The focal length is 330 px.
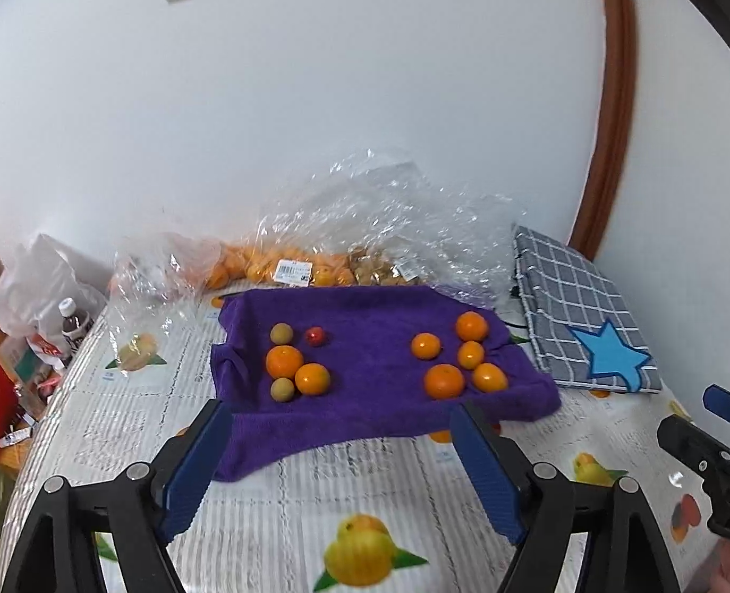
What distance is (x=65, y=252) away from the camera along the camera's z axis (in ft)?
1.546

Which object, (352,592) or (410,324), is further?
(410,324)

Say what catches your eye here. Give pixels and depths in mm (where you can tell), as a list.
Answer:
- purple towel (379,416): 270 mm
- white plastic bag (39,278)
- bottle (73,320): 367 mm
- white label (294,271): 492 mm

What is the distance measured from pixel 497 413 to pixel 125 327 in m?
0.449

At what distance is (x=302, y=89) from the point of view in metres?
0.431

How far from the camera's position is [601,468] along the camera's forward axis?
249 mm

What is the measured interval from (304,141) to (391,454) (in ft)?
1.522

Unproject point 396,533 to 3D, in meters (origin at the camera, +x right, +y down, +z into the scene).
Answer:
(0.029, 0.185, 0.207)

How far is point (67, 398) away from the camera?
0.836 feet

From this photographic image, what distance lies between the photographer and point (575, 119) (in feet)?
1.664

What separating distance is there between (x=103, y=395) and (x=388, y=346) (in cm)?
35.5

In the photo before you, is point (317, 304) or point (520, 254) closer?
point (317, 304)

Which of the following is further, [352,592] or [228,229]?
[228,229]

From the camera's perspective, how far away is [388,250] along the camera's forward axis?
504 millimetres

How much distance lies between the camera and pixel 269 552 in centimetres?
18.0

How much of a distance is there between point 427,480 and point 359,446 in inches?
2.78

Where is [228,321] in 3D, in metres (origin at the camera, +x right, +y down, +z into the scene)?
(-0.176, 0.031, 0.394)

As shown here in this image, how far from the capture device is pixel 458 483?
249 mm
